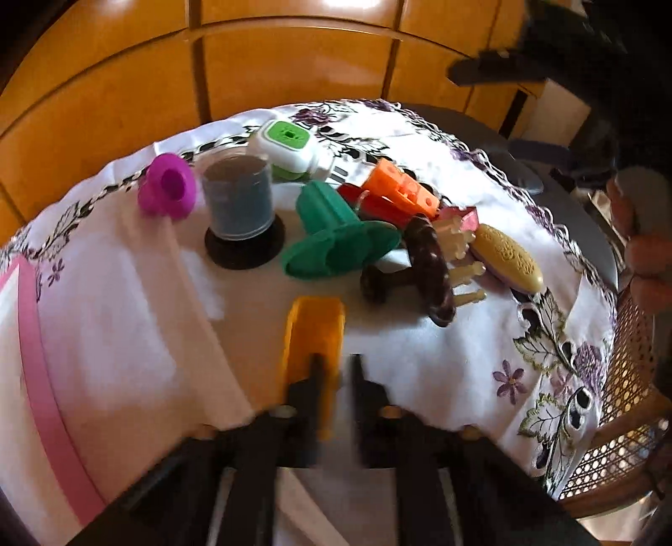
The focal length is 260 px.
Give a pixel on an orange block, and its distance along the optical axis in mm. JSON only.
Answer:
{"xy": [399, 189], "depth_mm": 184}

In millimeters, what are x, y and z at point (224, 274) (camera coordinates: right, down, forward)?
(-70, -12, 154)

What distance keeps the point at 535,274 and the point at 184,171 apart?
0.30 metres

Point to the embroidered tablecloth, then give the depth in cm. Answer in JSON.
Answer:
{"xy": [441, 370], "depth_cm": 13.6}

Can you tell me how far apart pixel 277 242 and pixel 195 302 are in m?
0.07

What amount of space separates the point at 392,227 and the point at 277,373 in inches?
4.26

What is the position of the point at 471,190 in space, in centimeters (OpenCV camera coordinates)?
(15.7, -11.8, 24.9)

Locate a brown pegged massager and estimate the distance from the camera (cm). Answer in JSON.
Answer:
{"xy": [433, 269], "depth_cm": 11.5}

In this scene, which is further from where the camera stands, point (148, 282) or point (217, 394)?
point (148, 282)

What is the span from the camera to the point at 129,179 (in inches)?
7.92

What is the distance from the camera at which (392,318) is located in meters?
0.15

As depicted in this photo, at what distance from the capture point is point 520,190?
0.933 ft

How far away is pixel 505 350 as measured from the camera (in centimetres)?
14.6

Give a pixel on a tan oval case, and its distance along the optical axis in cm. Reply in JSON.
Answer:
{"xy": [508, 256], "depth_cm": 16.2}

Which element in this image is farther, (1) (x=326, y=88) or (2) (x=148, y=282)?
(1) (x=326, y=88)

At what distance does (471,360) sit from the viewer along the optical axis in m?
0.14

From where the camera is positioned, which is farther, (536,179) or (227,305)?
(536,179)

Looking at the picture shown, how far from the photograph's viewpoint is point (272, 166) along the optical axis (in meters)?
0.19

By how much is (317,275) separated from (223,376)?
8.1 centimetres

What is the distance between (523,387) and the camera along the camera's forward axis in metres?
0.13

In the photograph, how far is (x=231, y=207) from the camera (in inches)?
5.10

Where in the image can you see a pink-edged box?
(38, 357)
